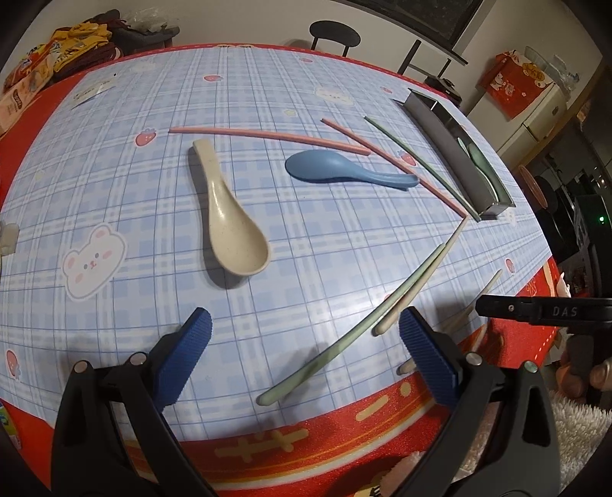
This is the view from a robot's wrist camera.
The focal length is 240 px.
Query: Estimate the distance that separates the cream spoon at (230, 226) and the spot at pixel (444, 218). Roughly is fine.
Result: 0.24m
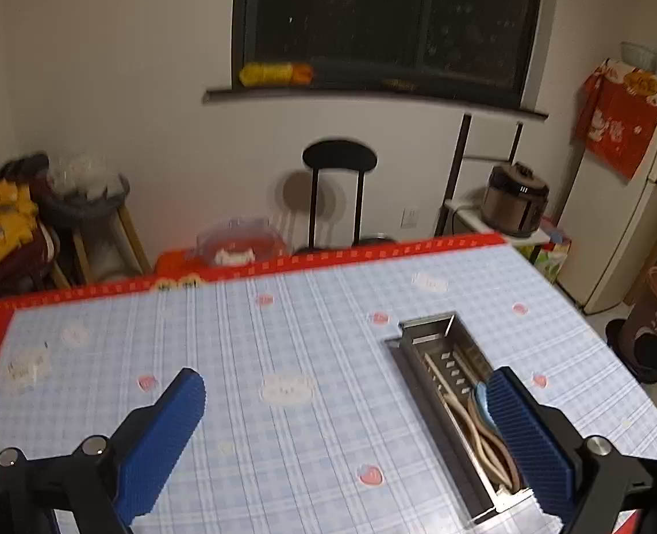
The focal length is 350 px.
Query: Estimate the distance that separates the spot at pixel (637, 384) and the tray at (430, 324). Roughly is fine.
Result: 0.42m
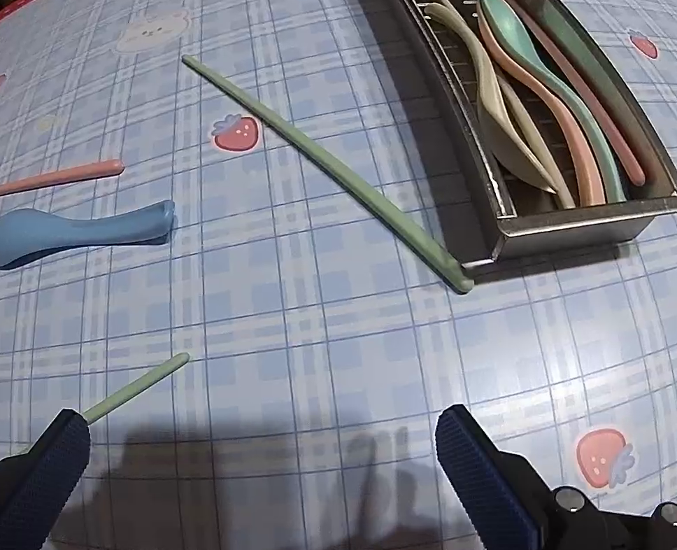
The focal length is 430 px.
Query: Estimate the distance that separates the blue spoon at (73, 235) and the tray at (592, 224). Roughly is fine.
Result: 0.24m
